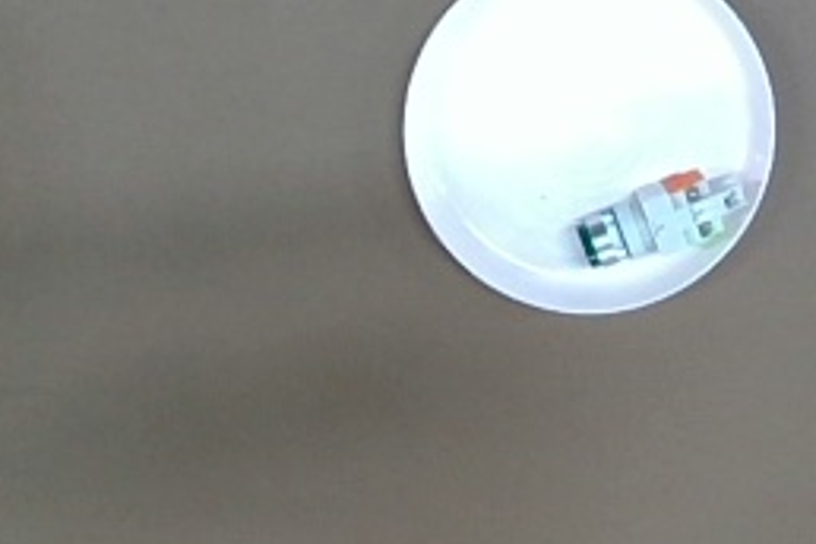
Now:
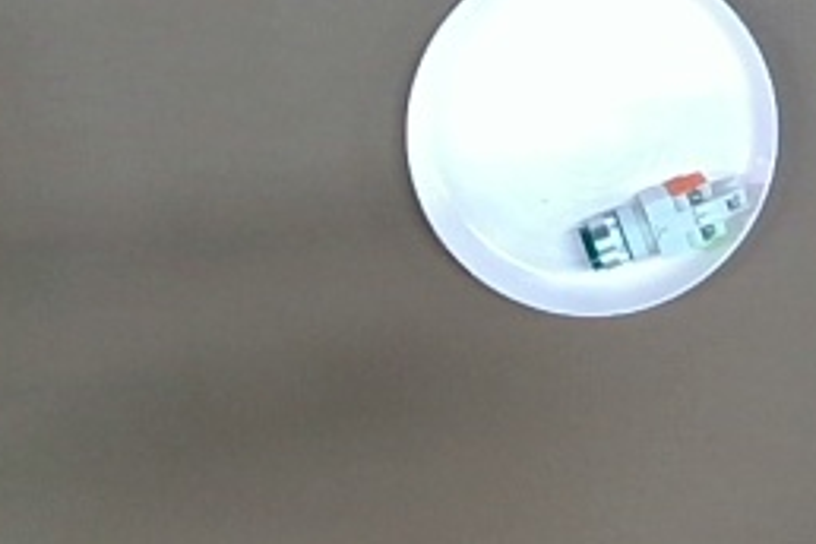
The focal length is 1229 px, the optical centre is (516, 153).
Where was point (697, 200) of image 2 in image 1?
[694, 197]
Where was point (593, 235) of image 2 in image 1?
[590, 232]
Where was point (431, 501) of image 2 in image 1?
[430, 499]
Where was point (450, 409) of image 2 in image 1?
[448, 407]
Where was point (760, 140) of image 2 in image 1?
[758, 138]
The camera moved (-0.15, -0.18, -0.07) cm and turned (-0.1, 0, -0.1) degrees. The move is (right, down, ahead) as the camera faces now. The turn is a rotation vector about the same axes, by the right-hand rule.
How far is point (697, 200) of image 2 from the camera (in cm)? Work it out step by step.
In image 1: (694, 197)
Lens distortion: small
Corrected for the turn = (694, 197) rotated by (0.1, 0, 0.1) degrees = (694, 195)
Shift in y = 195 - 200 = -5 px, too small to triangulate
Depth ≈ 60.1 cm
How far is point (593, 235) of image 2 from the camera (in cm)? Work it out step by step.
In image 1: (590, 232)
Lens distortion: small
Corrected for the turn = (590, 232) rotated by (0.1, 0, 0.1) degrees = (590, 230)
Shift in y = 230 - 235 = -5 px, too small to triangulate
Depth ≈ 61.2 cm
